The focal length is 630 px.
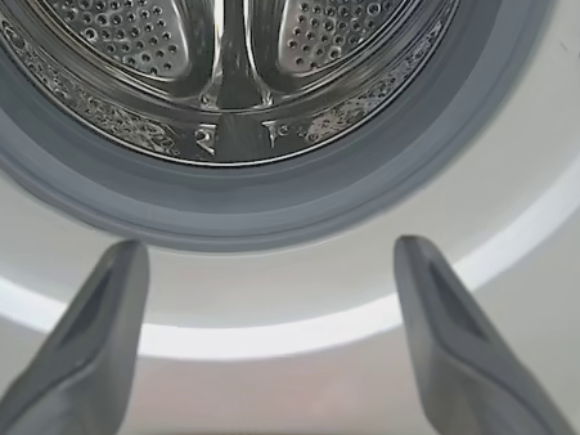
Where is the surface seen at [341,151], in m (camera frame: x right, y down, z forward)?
(0.028, -0.037, 0.354)

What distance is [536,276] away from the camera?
382 mm

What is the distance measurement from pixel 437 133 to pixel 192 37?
15.2 cm

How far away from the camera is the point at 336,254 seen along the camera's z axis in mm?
382

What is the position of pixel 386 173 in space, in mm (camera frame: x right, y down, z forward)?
(52, -24, 346)

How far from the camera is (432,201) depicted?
364mm

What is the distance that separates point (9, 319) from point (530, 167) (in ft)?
1.04

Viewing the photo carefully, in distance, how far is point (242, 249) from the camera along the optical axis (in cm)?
37.8

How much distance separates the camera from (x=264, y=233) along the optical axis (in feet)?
1.22

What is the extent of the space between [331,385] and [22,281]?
21.2 cm

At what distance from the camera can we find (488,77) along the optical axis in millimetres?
319

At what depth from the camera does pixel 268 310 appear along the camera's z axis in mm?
400

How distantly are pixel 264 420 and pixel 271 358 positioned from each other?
68 millimetres

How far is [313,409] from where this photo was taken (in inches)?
17.68

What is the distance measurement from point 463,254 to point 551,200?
0.190 feet

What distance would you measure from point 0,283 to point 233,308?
0.461 ft

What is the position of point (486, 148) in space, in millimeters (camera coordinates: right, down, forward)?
(107, -37, 346)

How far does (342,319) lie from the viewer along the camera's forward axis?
0.40 meters
